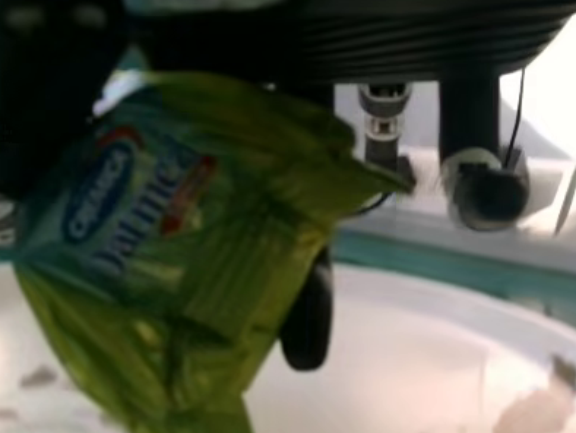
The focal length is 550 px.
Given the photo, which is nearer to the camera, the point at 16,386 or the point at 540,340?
the point at 16,386

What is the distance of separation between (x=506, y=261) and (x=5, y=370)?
410 millimetres

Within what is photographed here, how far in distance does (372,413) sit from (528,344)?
0.279 feet

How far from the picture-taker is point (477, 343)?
21.6 centimetres

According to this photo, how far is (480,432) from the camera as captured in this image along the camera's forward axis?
0.463 feet

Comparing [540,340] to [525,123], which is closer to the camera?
[540,340]

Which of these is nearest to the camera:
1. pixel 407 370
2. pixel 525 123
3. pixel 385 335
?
pixel 407 370

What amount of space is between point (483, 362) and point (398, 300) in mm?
71

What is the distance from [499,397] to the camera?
0.537 feet

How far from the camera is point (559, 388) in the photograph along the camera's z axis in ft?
0.549

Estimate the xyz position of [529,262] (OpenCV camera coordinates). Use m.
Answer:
(0.208, 0.039, 0.443)

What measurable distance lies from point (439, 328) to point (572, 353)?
6.4 cm

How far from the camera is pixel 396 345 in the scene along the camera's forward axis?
0.214 m

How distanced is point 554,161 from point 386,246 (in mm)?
183

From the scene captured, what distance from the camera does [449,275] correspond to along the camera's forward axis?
16.14 inches

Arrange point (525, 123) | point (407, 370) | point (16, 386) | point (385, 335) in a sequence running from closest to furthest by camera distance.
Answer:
point (16, 386) → point (407, 370) → point (385, 335) → point (525, 123)

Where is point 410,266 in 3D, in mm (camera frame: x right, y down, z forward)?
(99, 41, 439)

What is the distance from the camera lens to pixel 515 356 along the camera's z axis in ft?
0.653

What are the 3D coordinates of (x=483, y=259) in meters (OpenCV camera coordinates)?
(0.172, 0.038, 0.465)

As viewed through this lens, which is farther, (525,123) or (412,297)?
(525,123)

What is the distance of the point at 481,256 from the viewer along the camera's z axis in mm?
473

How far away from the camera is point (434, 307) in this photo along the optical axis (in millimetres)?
249

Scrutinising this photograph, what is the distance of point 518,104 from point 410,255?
213 millimetres
